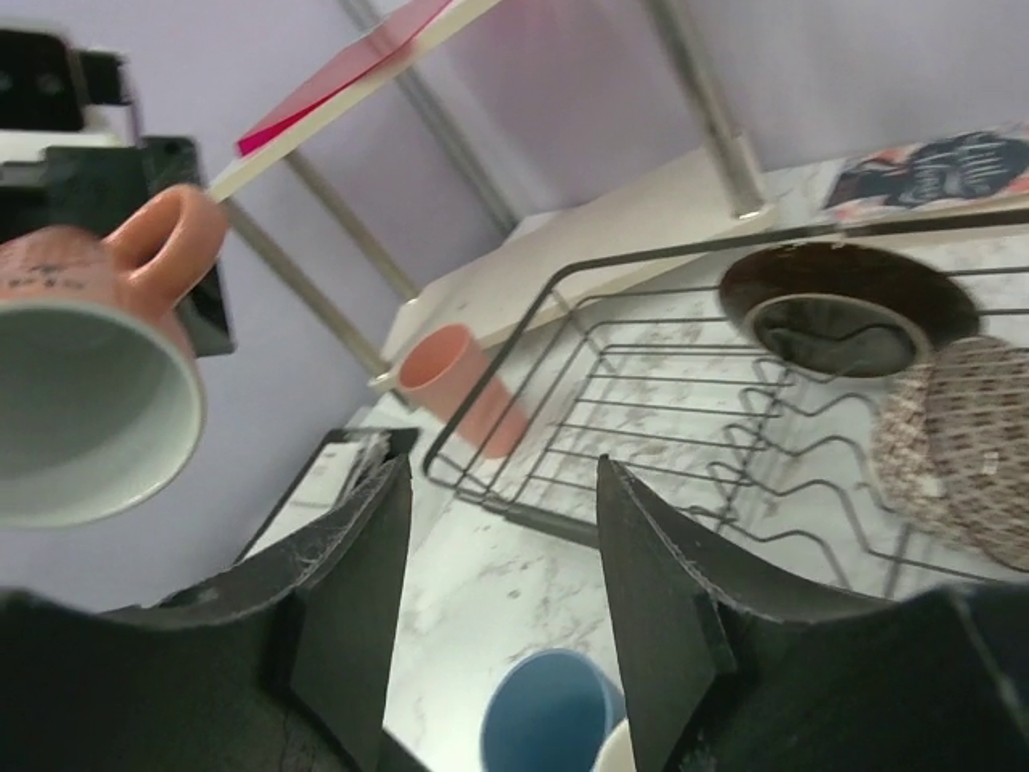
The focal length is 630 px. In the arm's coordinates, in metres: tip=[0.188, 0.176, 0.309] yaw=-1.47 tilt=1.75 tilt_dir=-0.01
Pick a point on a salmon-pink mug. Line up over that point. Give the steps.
Salmon-pink mug: pixel (102, 390)
Going straight down, the gripper lands: below the image
Offset right in the image ≈ -0.104 m
Offset up in the image ≈ 0.042 m
Image right, in the arm's axes = (cos(yaw), sin(yaw)) = (cos(-1.47), sin(-1.47)) = (0.101, -0.995)
Image up, in the arm's axes = (-sin(yaw), cos(yaw)) = (0.995, 0.101)
Move = offset right * image right + offset up * image up = -0.104 * (0.101, -0.995) + 0.042 * (0.995, 0.101) = (0.031, 0.108) m
New position = tip + move = (0.188, 0.176) + (0.031, 0.108) = (0.219, 0.284) m
Length of the move = sqrt(0.031^2 + 0.108^2) = 0.112 m
Lined up already (within 0.02 m)? 0.112 >= 0.02, so no
